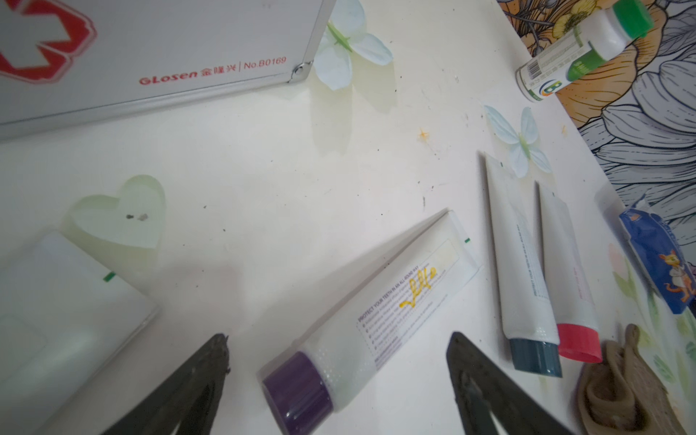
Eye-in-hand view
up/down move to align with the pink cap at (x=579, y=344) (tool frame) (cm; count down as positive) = +8.5
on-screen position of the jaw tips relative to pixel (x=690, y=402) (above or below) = above
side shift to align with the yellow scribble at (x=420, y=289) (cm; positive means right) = +4.8
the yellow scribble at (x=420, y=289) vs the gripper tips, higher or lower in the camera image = higher
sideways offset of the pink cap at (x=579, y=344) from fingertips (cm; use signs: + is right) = +18.6
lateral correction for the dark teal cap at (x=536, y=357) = right
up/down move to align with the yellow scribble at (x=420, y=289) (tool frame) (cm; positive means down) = +2.1
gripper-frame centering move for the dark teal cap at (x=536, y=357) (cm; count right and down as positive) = +13.2, +7.0
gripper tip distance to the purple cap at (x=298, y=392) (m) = 0.028
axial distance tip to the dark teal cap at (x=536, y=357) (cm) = 4.4
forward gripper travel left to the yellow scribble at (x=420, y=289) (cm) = 5.3
